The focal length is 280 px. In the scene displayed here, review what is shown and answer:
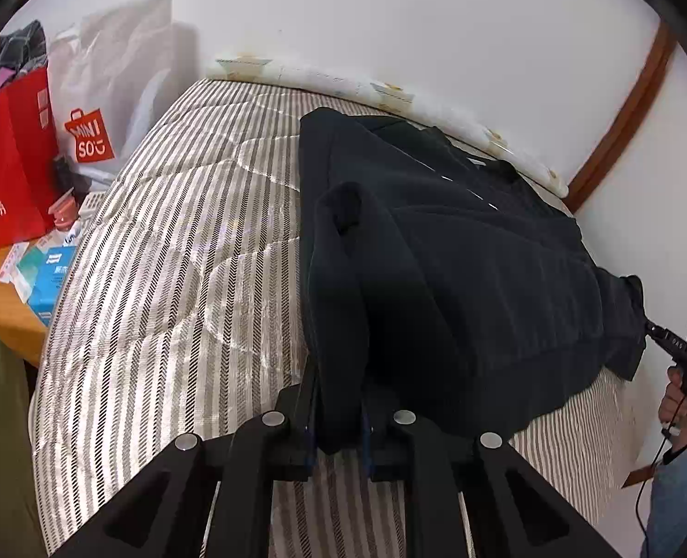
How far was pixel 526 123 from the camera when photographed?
18.81 inches

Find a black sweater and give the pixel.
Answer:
[455, 257]

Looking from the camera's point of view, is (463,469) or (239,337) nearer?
(463,469)

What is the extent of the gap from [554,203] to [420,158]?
0.505 meters

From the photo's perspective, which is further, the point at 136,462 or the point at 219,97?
the point at 219,97

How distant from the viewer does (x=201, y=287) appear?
0.147 meters

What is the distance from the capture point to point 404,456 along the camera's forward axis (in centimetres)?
6.7

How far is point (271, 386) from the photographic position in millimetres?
129

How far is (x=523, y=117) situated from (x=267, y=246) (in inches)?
25.36

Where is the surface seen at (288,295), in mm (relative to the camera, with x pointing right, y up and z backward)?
(-32, -10, -162)

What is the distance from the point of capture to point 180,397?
110mm

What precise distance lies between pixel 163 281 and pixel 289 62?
40.8 centimetres

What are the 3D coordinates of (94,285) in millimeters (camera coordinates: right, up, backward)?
(-151, -2, -122)

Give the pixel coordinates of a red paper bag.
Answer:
[12, 164]

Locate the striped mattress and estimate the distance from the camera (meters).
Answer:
(180,247), 0.157 meters

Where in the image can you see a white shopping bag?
(110, 86)

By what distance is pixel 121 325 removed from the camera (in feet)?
0.384

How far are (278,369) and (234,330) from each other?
31mm

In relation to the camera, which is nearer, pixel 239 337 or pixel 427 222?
pixel 239 337

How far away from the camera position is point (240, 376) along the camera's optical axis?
12.7cm

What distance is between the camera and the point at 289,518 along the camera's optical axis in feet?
0.307
